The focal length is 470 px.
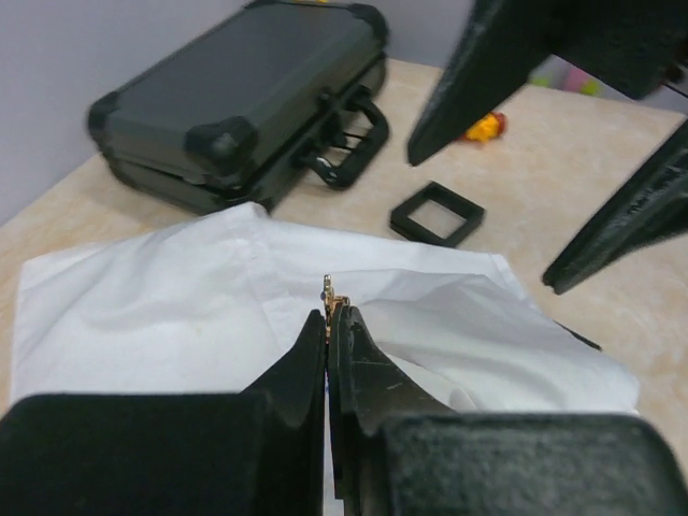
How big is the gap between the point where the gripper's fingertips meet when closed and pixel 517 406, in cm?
17.5

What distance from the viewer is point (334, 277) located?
444 millimetres

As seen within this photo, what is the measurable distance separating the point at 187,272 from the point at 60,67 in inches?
12.79

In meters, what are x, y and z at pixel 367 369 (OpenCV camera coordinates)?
(0.005, 0.023, 0.095)

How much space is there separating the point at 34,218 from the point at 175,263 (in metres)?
0.240

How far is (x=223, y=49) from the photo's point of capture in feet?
1.792

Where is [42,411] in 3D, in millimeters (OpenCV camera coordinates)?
(-22, 11, 33)

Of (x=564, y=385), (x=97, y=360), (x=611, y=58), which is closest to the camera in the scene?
(x=611, y=58)

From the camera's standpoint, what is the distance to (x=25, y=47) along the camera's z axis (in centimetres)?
48.9

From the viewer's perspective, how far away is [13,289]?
18.02 inches

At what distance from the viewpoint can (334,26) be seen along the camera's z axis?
558 millimetres

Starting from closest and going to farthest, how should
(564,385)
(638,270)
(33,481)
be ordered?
(33,481)
(564,385)
(638,270)

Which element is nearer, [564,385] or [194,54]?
[564,385]

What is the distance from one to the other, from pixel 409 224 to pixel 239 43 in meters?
0.307

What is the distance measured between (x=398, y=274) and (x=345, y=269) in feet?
0.167

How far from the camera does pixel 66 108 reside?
550 millimetres

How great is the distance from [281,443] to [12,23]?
1.992 ft

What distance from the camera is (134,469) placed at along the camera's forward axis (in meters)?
0.030

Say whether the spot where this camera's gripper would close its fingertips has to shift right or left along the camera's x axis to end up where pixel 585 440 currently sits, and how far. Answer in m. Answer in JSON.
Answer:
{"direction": "right", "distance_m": 0.019}

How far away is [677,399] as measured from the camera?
350 mm

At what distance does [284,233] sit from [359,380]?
0.381 meters

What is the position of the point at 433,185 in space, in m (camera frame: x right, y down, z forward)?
(0.096, -0.078, 0.500)

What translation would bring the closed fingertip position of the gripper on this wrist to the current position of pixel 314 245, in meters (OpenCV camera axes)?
(-0.028, -0.032, 0.324)

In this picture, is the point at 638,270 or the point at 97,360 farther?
the point at 638,270

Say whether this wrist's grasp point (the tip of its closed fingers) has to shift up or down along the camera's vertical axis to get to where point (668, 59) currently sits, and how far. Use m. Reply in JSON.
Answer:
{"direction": "up", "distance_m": 0.084}

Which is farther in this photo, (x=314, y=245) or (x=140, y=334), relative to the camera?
(x=314, y=245)

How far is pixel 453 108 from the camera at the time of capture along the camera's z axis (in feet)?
0.519
